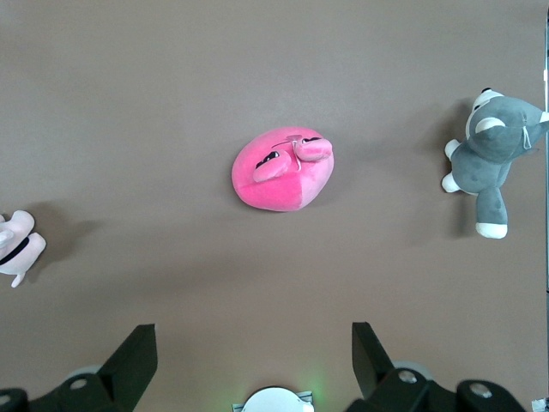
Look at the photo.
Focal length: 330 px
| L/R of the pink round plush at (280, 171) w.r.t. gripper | right |
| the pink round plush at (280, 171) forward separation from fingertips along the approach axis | 355mm |
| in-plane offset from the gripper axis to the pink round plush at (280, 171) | right by 21mm, up by 74mm |
